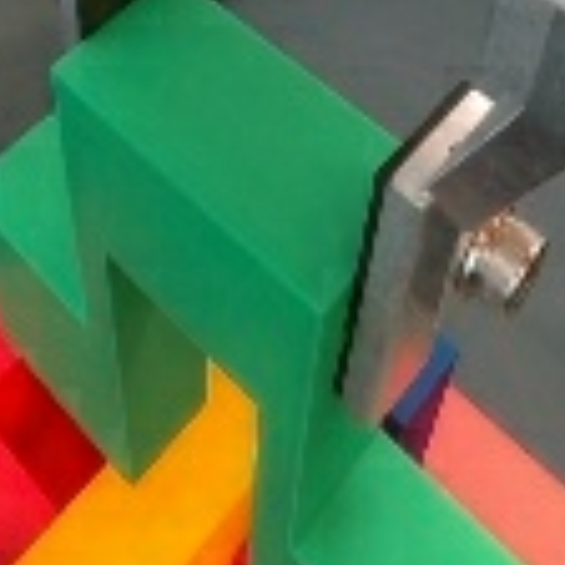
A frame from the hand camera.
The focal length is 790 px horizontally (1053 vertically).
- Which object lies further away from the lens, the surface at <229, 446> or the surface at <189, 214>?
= surface at <229, 446>
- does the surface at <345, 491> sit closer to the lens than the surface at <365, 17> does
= Yes
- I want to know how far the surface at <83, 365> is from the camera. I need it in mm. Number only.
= 201
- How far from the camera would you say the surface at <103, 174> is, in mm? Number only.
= 148
